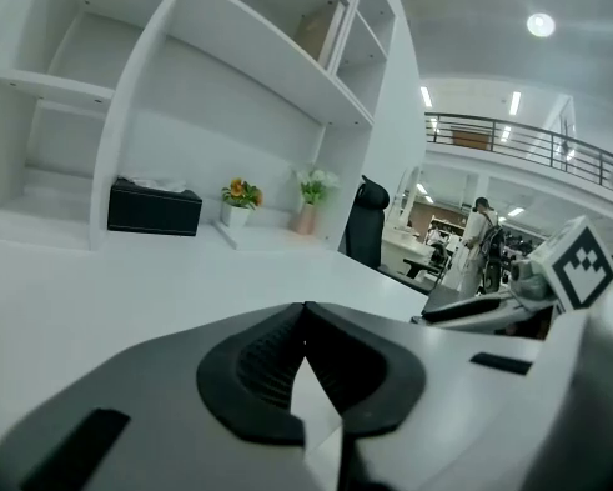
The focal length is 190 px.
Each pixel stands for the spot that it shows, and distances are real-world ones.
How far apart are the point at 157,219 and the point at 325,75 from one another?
55.3 cm

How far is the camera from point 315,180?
0.641m

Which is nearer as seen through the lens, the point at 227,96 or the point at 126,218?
the point at 126,218

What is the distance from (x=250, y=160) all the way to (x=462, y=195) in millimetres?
5721

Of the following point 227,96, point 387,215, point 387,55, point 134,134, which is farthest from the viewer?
point 387,215

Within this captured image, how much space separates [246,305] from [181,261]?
15.8cm

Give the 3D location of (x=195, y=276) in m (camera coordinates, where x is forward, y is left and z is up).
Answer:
(0.291, 0.185, -0.057)

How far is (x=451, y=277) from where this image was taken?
3784mm

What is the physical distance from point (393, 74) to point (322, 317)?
5.313 ft

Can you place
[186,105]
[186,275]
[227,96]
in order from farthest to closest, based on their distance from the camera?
[227,96] → [186,105] → [186,275]

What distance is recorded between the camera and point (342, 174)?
0.705m

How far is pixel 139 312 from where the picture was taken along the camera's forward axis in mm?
175

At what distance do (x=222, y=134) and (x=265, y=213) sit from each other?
32.5 cm

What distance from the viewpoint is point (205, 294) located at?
0.864ft

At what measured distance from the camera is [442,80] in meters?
2.748

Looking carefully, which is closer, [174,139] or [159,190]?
[159,190]

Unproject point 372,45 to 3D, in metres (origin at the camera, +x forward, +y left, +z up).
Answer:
(0.456, -0.266, 0.749)

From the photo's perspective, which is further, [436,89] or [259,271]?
[436,89]

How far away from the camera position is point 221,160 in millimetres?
531

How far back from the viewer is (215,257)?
0.379m

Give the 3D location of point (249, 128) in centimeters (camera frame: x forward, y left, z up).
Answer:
(54.2, 19.6, 39.3)

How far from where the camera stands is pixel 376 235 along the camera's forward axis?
1267 millimetres

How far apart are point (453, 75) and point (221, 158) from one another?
5.228 m
